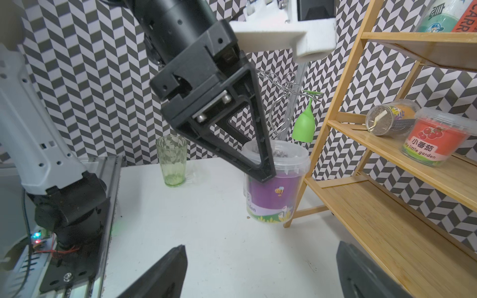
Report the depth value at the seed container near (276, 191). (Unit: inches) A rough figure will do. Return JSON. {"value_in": 6}
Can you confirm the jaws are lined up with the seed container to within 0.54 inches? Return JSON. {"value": false}
